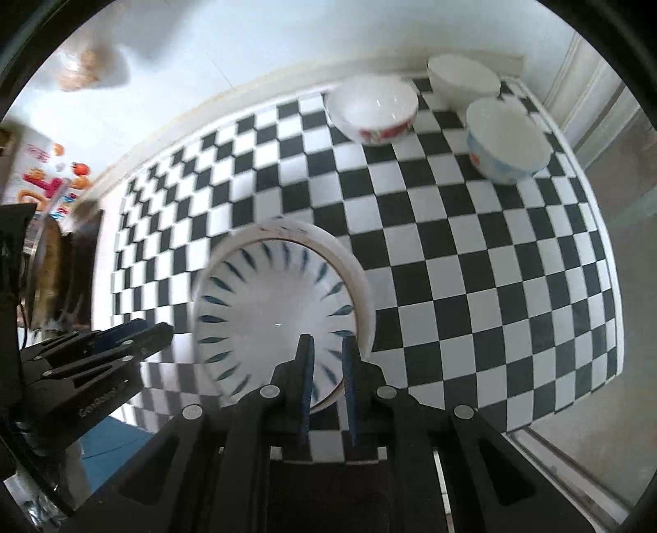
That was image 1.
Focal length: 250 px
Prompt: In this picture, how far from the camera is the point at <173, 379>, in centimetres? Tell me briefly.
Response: Estimated at 30.2 centimetres.

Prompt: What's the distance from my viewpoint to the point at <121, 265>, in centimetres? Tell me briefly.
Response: Roughly 37.4 centimetres.

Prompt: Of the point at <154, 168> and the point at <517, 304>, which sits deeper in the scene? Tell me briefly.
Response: The point at <154, 168> lies farther out.

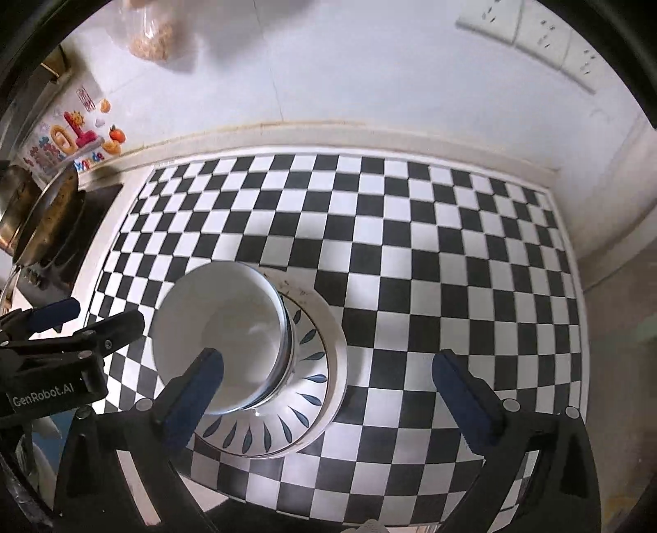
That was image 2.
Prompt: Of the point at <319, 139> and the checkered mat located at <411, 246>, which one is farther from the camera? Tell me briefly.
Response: Farther: the point at <319, 139>

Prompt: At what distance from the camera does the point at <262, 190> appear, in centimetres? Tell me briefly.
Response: 37.4 centimetres from the camera.

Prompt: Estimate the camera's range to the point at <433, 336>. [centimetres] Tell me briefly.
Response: It's roughly 26.2 centimetres from the lens.

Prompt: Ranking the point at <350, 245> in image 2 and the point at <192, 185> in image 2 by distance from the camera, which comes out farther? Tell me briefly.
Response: It's the point at <192, 185> in image 2.

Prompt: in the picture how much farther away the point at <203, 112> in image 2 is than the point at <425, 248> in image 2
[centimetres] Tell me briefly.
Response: Around 6.3 centimetres deeper.

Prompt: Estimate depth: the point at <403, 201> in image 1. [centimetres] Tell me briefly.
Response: I'd estimate 27.8 centimetres.

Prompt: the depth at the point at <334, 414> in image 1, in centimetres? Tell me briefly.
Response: 24.9 centimetres.

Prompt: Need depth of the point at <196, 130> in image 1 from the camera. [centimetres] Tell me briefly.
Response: Looks like 38.9 centimetres.

